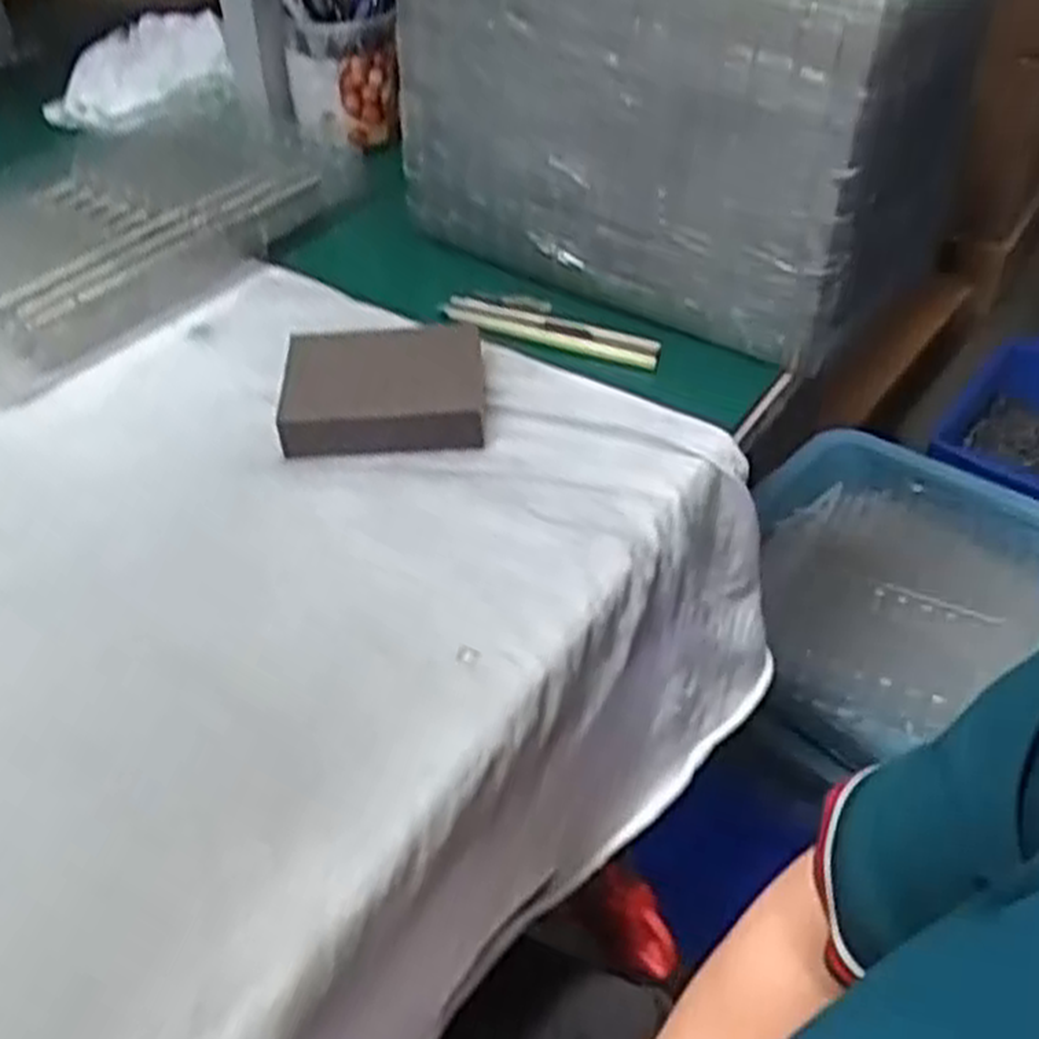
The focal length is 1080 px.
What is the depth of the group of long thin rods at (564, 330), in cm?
59.9
